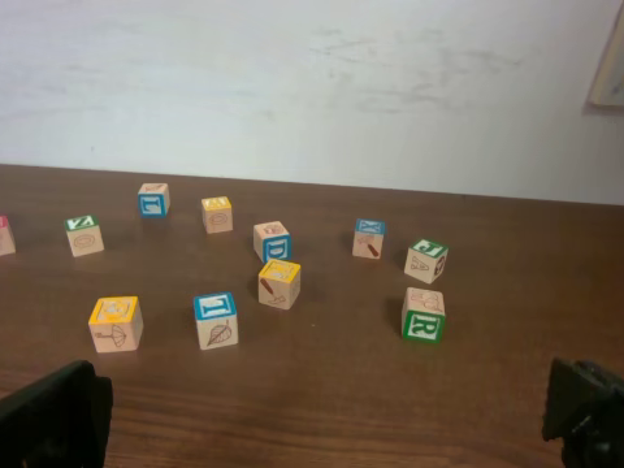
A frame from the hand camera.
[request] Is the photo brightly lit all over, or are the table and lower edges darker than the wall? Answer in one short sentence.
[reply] The table and lower edges are darker than the pale wall.
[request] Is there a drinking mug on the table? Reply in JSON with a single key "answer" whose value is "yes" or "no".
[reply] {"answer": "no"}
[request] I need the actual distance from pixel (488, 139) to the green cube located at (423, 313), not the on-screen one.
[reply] 0.352 m
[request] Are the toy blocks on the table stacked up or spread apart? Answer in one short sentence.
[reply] The blocks are spread apart on the table.
